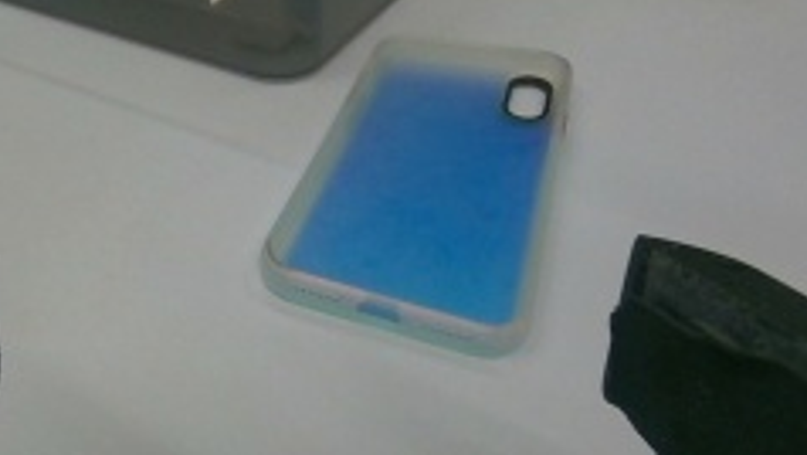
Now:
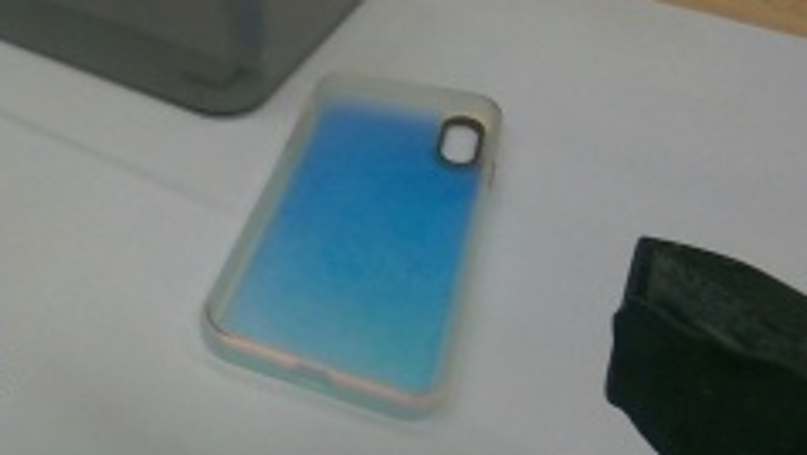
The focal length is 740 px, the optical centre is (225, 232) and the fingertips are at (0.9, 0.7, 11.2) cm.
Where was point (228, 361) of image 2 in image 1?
[288, 300]
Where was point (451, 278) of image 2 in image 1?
[526, 221]
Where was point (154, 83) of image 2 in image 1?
[209, 51]
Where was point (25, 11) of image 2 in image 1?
out of view
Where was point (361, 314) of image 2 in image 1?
[430, 255]
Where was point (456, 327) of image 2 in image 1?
[533, 267]
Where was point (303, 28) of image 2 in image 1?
[359, 2]
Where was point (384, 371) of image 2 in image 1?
[459, 308]
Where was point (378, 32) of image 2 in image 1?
[436, 4]
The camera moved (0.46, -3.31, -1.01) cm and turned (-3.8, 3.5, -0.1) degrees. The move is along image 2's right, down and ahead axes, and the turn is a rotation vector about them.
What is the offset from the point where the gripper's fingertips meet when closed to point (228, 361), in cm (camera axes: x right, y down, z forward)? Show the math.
Match in image 1: (288, 300)
Lens distortion: small
Corrected for the turn = (288, 300) rotated by (3.8, -3.5, 0.1) degrees = (242, 251)
Disparity in y = 251 - 361 = -110 px
Pixels from centre = 251 - 232 = 19 px
Depth = (focal length * move down - pixels from centre * move ahead) / disparity = (740 * (-3.31) - 19 * (-1.01)) / (-110) = (-2449.4 - (-19.19)) / (-110) = -2430.21 / (-110) = 22.1 cm
Right of the camera = (x - centre x) * depth / focal length = (228 - 225) * 22.1 / 740 = 0.1 cm
Down from the camera = (y - centre y) * depth / focal length = (361 - 232) * 22.1 / 740 = 3.9 cm
Offset = (right, down, depth) - fingertips = (0.1, 3.9, 22.1) - (0.9, 0.7, 11.2) = (-0.8, 3.2, 10.9) cm
If I closed now, would that point be between the fingertips? no
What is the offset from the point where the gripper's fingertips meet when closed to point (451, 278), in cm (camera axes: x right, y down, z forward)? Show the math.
Match in image 1: (526, 221)
Lens distortion: small
Corrected for the turn = (526, 221) rotated by (3.8, -3.5, 0.1) degrees = (475, 173)
Disparity in y = 173 - 278 = -105 px
Pixels from centre = 173 - 232 = -59 px
Depth = (focal length * move down - pixels from centre * move ahead) / disparity = (740 * (-3.31) - (-59) * (-1.01)) / (-105) = (-2449.4 - 59.59) / (-105) = -2508.99 / (-105) = 23.9 cm
Right of the camera = (x - centre x) * depth / focal length = (451 - 225) * 23.9 / 740 = 7.3 cm
Down from the camera = (y - centre y) * depth / focal length = (278 - 232) * 23.9 / 740 = 1.5 cm
Offset = (right, down, depth) - fingertips = (7.3, 1.5, 23.9) - (0.9, 0.7, 11.2) = (6.4, 0.8, 12.7) cm
If I closed now, would that point be between the fingertips? no
